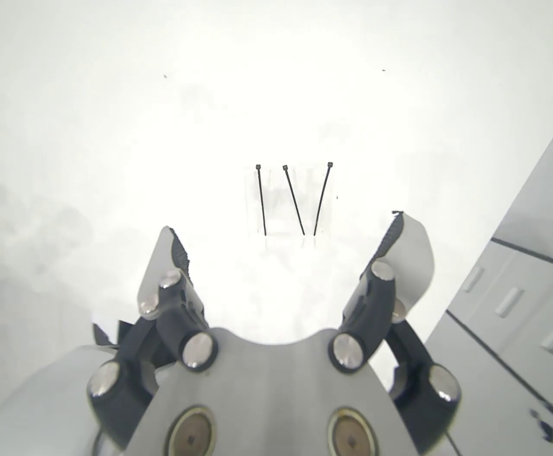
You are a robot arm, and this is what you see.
From where the picture was taken, the point at [147, 47] is about 8.3 in away.
The range offset of the point at [496, 359] beyond the point at [439, 233] is 18.6 in.
The camera sees the point at [73, 172] at a depth of 10.0 in.
